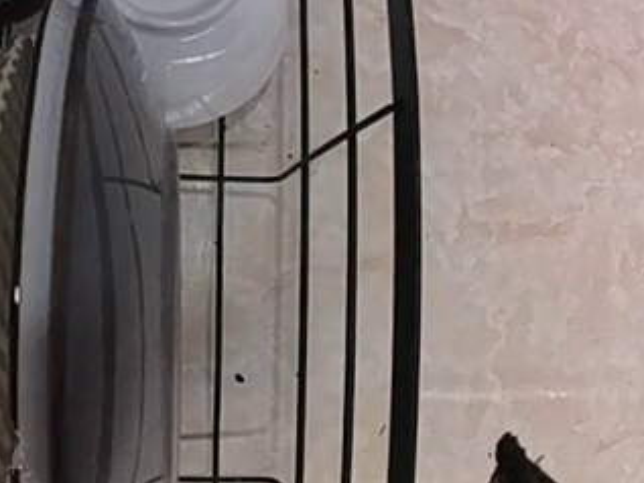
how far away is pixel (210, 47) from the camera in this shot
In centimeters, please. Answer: 27.0 cm
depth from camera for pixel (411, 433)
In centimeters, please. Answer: 19.1 cm
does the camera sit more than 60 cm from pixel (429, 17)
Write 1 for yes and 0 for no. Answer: 0
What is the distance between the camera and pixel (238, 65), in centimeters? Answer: 28.2 cm
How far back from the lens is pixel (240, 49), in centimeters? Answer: 27.9 cm
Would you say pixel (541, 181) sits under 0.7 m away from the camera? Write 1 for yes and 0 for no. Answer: 1
